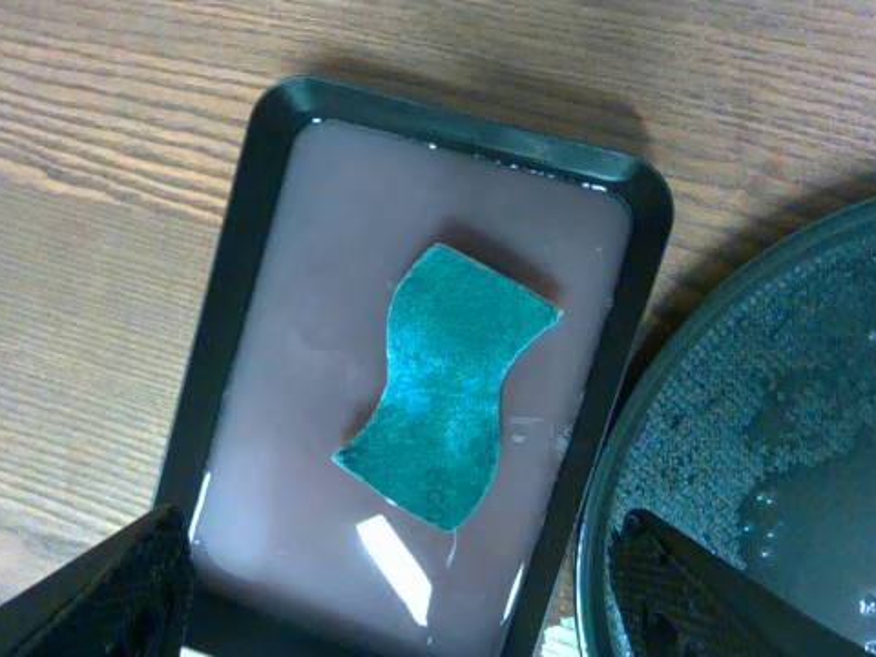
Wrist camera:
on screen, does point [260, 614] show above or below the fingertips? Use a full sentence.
In the image, point [260, 614] is below the fingertips.
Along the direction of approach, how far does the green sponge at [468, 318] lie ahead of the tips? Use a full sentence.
Depth-wise, along the approach, the green sponge at [468, 318] lies in front of the fingers by 17.2 cm.
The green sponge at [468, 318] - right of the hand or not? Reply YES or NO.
YES
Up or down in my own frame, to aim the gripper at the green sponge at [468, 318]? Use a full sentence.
In the end effector's frame, the vertical direction toward the green sponge at [468, 318] is down.
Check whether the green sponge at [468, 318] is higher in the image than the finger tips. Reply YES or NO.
YES.
